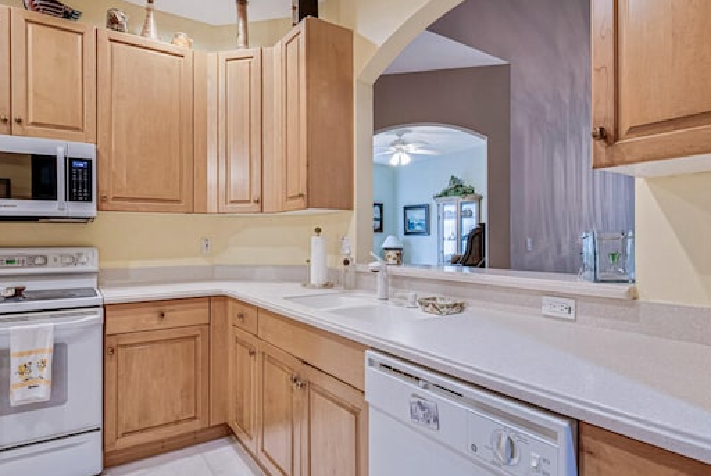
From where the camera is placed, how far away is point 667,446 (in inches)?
26.7

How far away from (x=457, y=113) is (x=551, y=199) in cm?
130

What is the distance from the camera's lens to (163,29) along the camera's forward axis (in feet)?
9.19

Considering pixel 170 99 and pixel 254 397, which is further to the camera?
pixel 170 99

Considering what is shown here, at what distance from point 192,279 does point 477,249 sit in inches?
113

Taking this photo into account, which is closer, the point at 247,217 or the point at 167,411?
the point at 167,411

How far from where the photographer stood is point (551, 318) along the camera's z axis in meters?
1.45

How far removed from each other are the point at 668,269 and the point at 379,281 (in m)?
1.13

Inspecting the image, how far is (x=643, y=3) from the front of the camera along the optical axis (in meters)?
0.95

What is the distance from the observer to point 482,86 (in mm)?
4281

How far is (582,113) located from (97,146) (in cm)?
454

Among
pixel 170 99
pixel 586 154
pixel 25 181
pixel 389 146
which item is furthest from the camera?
pixel 389 146

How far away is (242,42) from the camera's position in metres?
2.68

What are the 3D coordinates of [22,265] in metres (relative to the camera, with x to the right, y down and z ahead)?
(-1.84, 0.15, 2.27)

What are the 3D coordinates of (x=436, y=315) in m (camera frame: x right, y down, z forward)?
(0.30, 0.29, 1.61)

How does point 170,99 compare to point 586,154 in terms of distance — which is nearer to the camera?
point 170,99

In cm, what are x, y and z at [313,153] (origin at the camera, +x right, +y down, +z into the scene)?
(-23, -45, 226)

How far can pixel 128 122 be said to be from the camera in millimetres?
2414

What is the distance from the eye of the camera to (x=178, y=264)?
2.85 meters

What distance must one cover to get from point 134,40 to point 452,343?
2464 millimetres

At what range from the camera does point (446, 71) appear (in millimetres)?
4359

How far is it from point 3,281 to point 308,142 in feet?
5.97

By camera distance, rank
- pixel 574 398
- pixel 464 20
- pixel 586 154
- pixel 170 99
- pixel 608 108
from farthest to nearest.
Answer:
pixel 586 154 > pixel 464 20 > pixel 170 99 > pixel 608 108 > pixel 574 398
